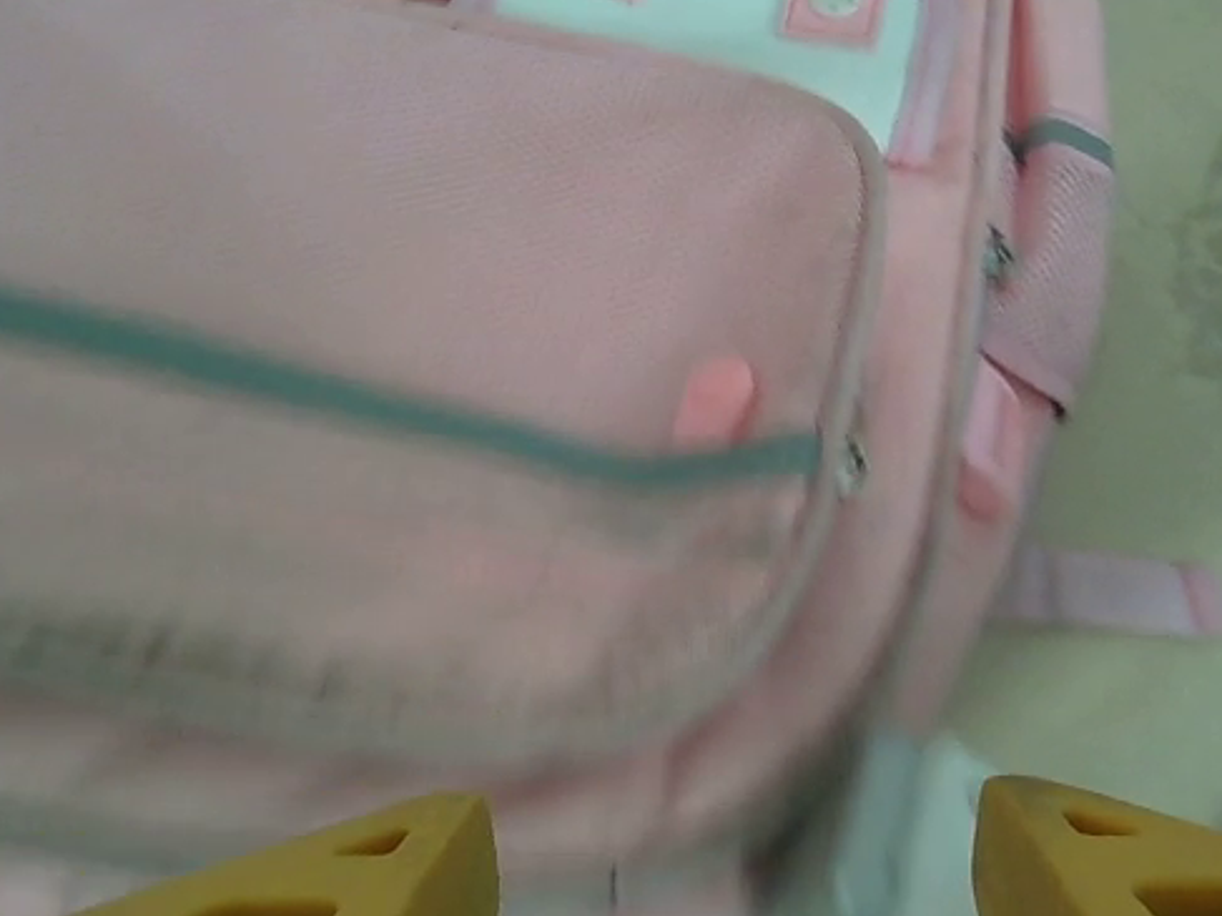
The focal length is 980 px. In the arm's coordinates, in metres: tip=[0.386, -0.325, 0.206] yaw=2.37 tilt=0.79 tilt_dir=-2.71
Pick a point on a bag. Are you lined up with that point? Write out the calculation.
Bag: pixel (508, 347)
Where the gripper would land if lowered straight down: (544, 779)
Gap right in the image ~ -0.012 m
Gap up in the image ~ 0.088 m
Image right, in the arm's axes = (cos(yaw), sin(yaw)) = (cos(2.37), sin(2.37)) = (-0.717, 0.697)
Image up, in the arm's axes = (-sin(yaw), cos(yaw)) = (-0.697, -0.717)
Move = gap right * image right + gap up * image up = -0.012 * (-0.717, 0.697) + 0.088 * (-0.697, -0.717) = (-0.053, -0.071) m
Goal = tip + move = (0.386, -0.325) + (-0.053, -0.071) = (0.333, -0.396) m
Distance to move = sqrt((-0.053)**2 + (-0.071)**2) = 0.089 m
Lined up (within 0.02 m)? 0.089 >= 0.02, so no
